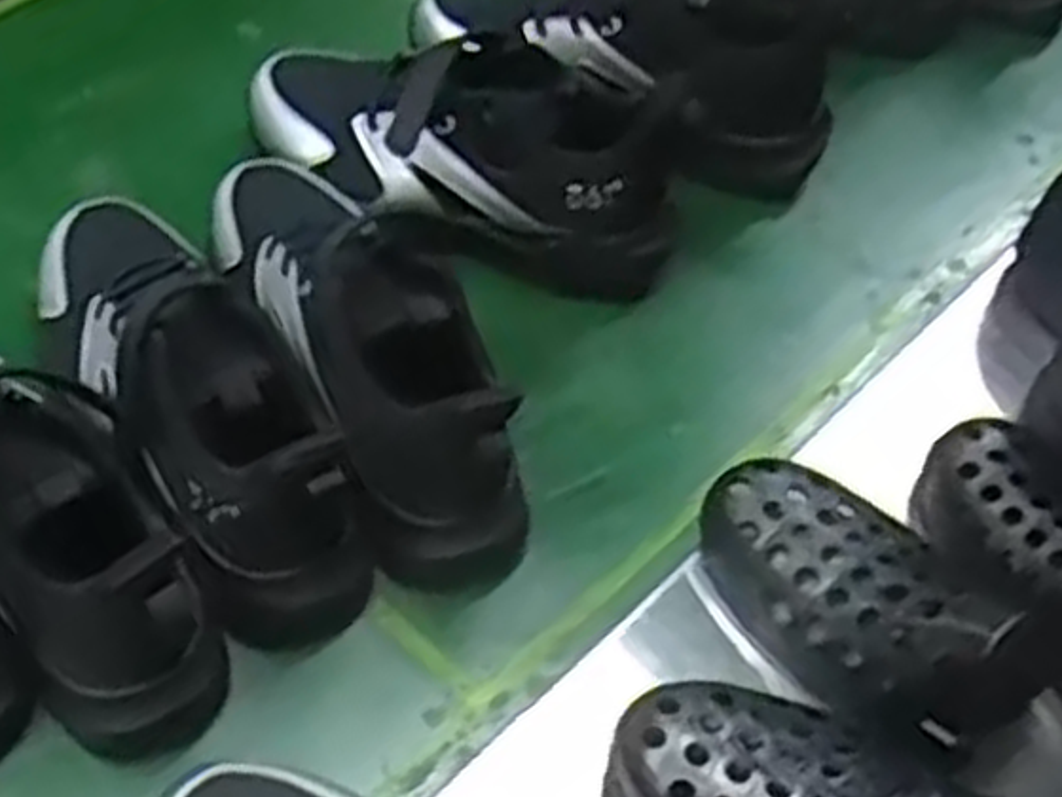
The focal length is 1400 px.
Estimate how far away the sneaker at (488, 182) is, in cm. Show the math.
Opposite edges: (263, 61), (669, 250)
True size across the view ≈ 24.5 cm
Size in pixels = √((669 - 263)² + (250 - 61)²) = 448 px
Distance = focal length × true size / size in pixels = 1400 × 24.5 / 448 = 76.6 cm
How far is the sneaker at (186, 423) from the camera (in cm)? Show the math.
Opposite edges: (66, 210), (345, 630)
True size across the view ≈ 24.0 cm
Size in pixels = √((345 - 66)² + (630 - 210)²) = 504 px
Distance = focal length × true size / size in pixels = 1400 × 24.0 / 504 = 66.7 cm
